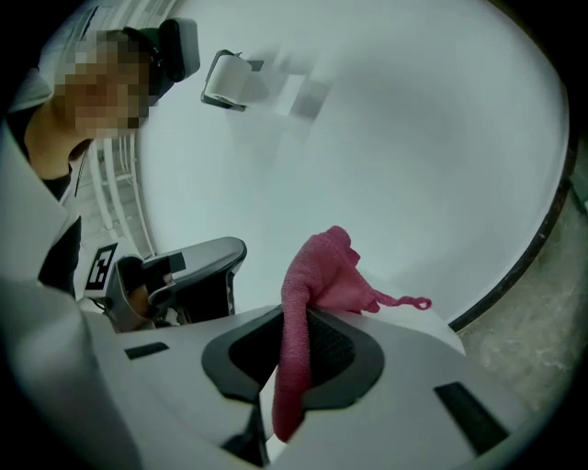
Find the distance between point x=308, y=224 and the camera. I need it in m. Just the number. Answer: 0.371
Report the depth value at point x=367, y=192. I need it in m. Just the number. Answer: 0.276
Straight-line distance, point x=261, y=280 to point x=254, y=268? I need it in m. Just the number. Answer: 0.062
How far away does point x=357, y=150 sit from the point where this was shot? I need it in m. Just the number. Answer: 0.250
I'm trying to tell which is farther from the camera, point x=254, y=268 or point x=413, y=156. Answer: point x=254, y=268
When you look at this photo, can you tell me which of the two, point x=261, y=280 or point x=267, y=249, is positioned farther away from the camera that took it? Answer: point x=261, y=280
